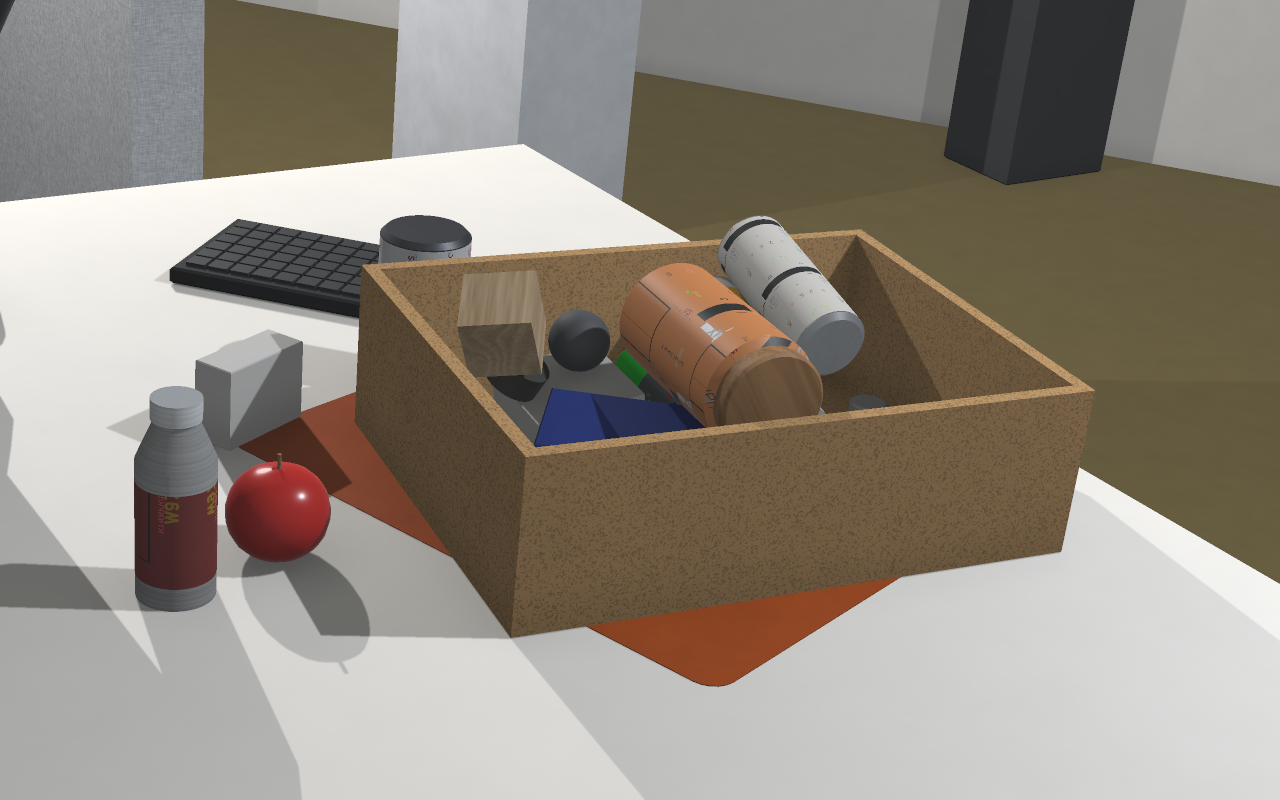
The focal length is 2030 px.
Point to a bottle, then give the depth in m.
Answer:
(175, 505), 1.165 m

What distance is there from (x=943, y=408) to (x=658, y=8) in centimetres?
364.9

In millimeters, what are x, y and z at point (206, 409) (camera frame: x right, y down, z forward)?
(-295, 6, 1384)

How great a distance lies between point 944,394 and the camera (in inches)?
57.63

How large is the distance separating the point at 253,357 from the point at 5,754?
0.401 metres

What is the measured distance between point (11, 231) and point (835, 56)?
3231mm

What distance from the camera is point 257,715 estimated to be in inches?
43.60

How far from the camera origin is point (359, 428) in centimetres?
143.6

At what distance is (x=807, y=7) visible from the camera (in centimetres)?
469.5

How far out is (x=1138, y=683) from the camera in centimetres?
122.8

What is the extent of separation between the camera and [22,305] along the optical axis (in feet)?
5.169

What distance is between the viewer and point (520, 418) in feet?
4.544

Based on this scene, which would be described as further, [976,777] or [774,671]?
[774,671]

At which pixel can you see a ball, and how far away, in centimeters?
(579, 340), 138.2 centimeters

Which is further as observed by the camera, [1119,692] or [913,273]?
[913,273]

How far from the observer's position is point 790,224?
3.984 metres

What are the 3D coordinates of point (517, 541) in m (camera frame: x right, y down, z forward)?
(-0.071, 0.082, 1.179)

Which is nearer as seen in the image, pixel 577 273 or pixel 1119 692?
pixel 1119 692

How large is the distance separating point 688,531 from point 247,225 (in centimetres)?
66.1
